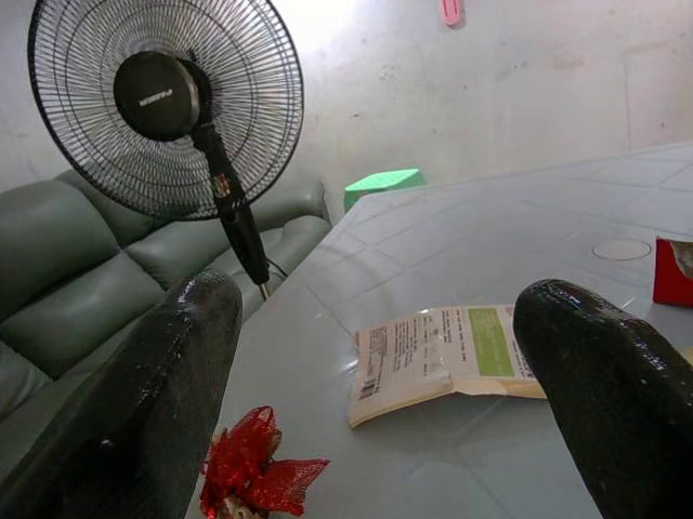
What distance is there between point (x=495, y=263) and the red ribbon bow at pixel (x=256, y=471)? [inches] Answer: 13.5 inches
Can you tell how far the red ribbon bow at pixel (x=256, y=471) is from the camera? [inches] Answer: 9.2 inches
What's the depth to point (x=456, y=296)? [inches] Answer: 17.1 inches
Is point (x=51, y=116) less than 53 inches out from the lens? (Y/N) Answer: Y
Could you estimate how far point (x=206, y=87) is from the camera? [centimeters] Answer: 72.0 centimeters
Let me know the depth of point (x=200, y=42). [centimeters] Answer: 70.8 centimeters
